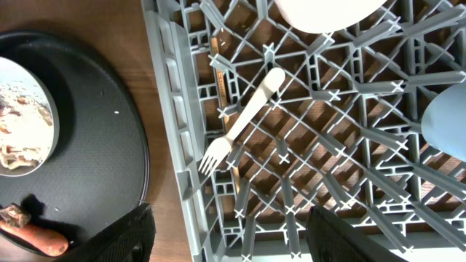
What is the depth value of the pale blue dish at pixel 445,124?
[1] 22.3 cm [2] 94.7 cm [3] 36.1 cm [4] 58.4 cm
[1]

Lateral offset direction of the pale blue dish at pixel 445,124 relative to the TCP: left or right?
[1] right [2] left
[1]

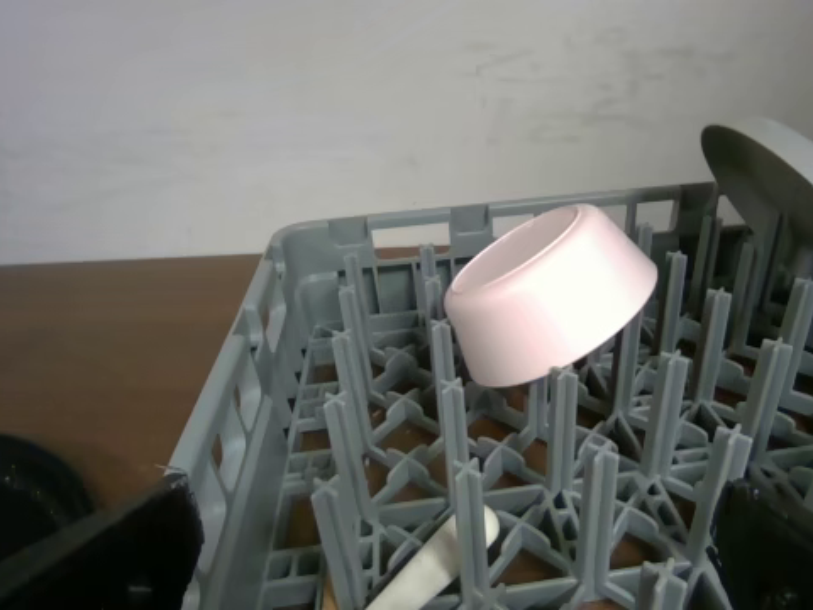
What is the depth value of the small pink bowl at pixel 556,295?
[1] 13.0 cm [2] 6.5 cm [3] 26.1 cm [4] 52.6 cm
[3]

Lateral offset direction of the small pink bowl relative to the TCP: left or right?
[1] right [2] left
[1]

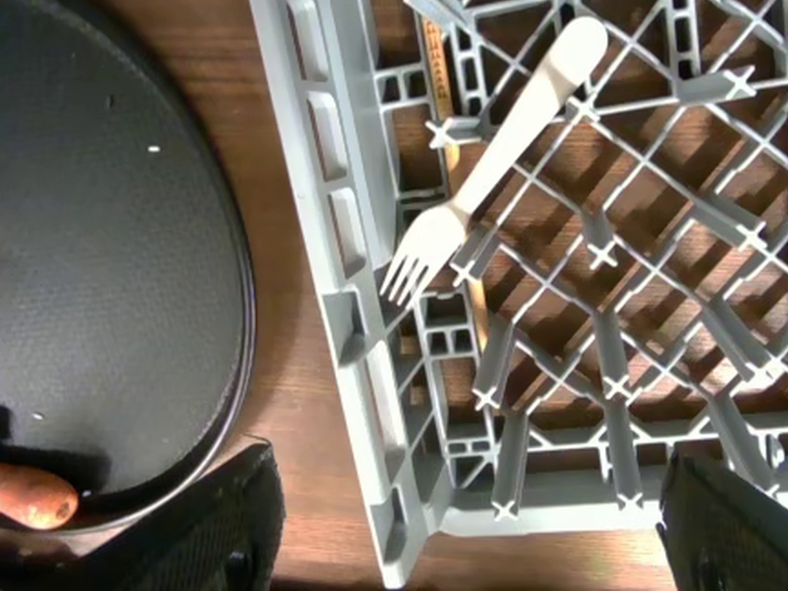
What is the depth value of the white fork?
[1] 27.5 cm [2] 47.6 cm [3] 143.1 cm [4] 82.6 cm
[1]

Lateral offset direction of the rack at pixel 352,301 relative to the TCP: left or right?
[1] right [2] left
[2]

